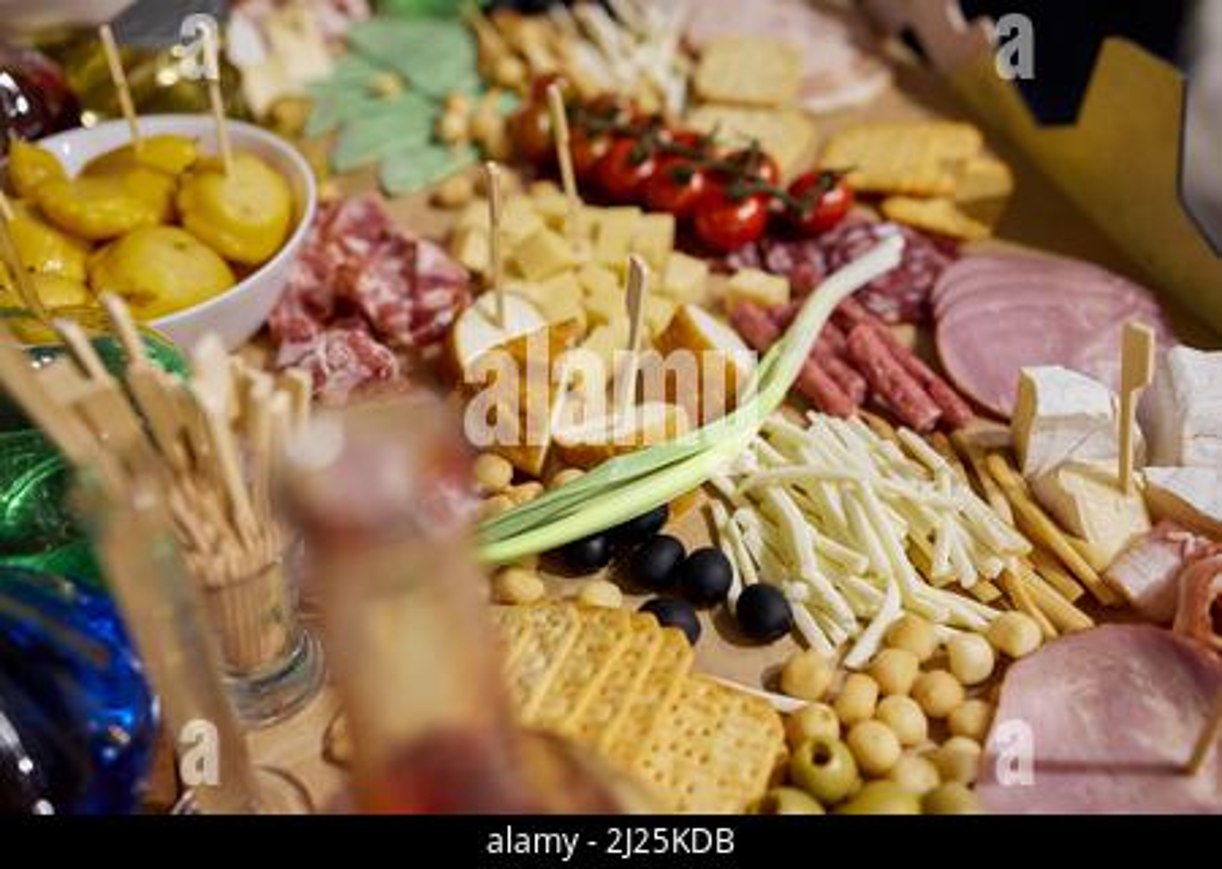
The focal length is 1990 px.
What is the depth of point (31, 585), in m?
0.668
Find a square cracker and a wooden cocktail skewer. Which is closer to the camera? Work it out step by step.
Square cracker: at (902, 156), depth ≈ 99.1 cm
Wooden cocktail skewer: at (1133, 389), depth ≈ 74.4 cm
Compare the depths: 74.4 < 99.1
Closer: wooden cocktail skewer
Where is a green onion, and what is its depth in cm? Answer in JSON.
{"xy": [680, 454], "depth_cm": 77.2}
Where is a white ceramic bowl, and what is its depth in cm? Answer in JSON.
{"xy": [256, 283], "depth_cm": 83.9}
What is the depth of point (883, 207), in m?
0.966
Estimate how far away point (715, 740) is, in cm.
69.5
